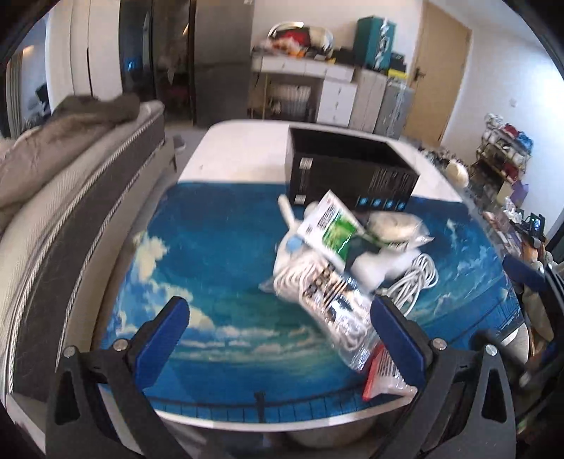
Prompt: What is the depth value of the spot at (172, 200)? Reply in plain English.
Response: The camera sees the spot at (172, 200) at a depth of 0.263 m.

Prompt: Which one's nearer, the spot at (283, 252) or the spot at (312, 280)? Reply in plain English.
Response: Looking at the spot at (283, 252) and the spot at (312, 280), what sits nearer the lens is the spot at (312, 280).

Prompt: How long would a straight line from the spot at (143, 100) to the spot at (349, 271) be? Reply in plain English.
Response: The distance from the spot at (143, 100) to the spot at (349, 271) is 2.409 m.

Prompt: What's the camera depth reading for the spot at (115, 324)? Reply in plain English.
Response: The spot at (115, 324) appears at a camera distance of 0.149 m.

Prompt: Is the spot at (225, 102) at less than 3 m from the camera? True or false?
Response: true

